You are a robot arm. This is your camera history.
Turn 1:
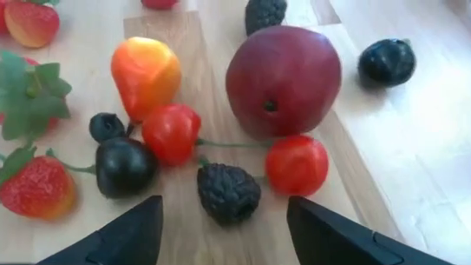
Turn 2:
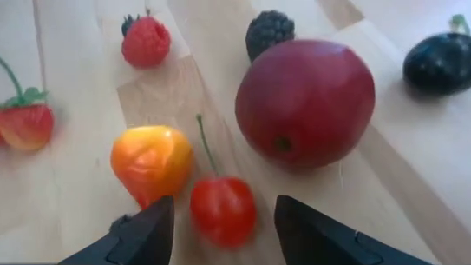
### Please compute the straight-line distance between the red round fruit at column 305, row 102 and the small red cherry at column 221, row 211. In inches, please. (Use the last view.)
1.8

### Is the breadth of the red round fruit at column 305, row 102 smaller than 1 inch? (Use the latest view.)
nope

